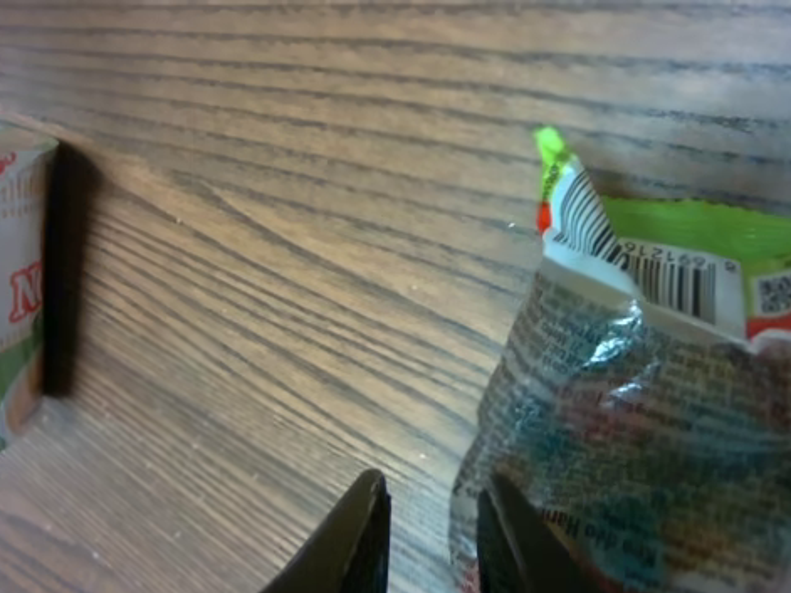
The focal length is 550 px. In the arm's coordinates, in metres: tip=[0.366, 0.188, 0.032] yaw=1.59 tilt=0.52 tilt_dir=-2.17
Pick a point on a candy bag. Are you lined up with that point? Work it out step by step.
Candy bag: at (724, 402)
Where the gripper would land: (497, 429)
Offset right in the picture ≈ 0.046 m
Offset up in the picture ≈ 0.014 m
Picture right, in the arm's axes = (cos(yaw), sin(yaw)) = (cos(1.59), sin(1.59)) = (-0.019, 1.000)
Picture up, in the arm's axes = (-sin(yaw), cos(yaw)) = (-1.000, -0.019)
Move = offset right · picture right + offset up · picture up = 0.046 · (-0.019, 1.000) + 0.014 · (-1.000, -0.019) = (-0.015, 0.046) m
Target = tip + move = (0.366, 0.188) + (-0.015, 0.046) = (0.351, 0.234) m
Distance to move = √((-0.015)² + 0.046²) = 0.048 m
Lined up (within 0.02 m)? 0.048 ≥ 0.02, so no
